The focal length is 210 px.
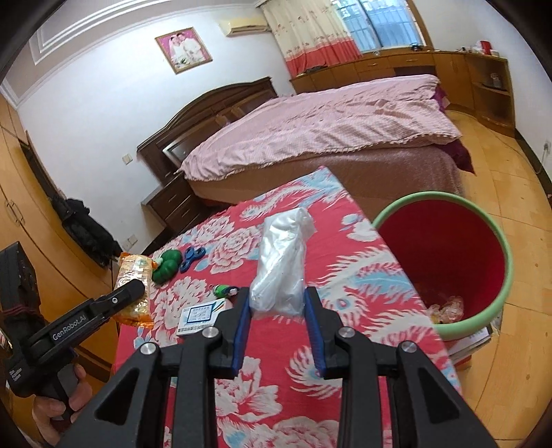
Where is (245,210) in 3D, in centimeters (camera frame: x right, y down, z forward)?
(-7.2, -6.6, 48.1)

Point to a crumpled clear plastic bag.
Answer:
(284, 262)

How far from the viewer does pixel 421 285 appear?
1.306 ft

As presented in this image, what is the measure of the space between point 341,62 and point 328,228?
125.76 inches

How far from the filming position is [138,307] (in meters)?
0.159

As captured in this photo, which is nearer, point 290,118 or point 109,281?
point 109,281

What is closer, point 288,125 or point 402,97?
point 402,97

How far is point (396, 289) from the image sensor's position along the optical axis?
0.198 metres

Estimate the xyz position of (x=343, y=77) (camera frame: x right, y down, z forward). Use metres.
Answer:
(0.946, -2.300, 2.229)

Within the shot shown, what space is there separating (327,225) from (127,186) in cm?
206.8

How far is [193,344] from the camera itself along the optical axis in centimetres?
6.6

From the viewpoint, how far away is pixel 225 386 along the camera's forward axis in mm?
199

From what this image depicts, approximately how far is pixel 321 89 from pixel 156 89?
2.311m

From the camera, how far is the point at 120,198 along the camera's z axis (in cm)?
160.3

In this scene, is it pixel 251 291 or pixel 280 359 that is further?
pixel 280 359

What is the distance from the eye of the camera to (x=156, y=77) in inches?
58.60

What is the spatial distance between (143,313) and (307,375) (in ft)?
0.552

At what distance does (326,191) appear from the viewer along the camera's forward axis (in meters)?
0.390
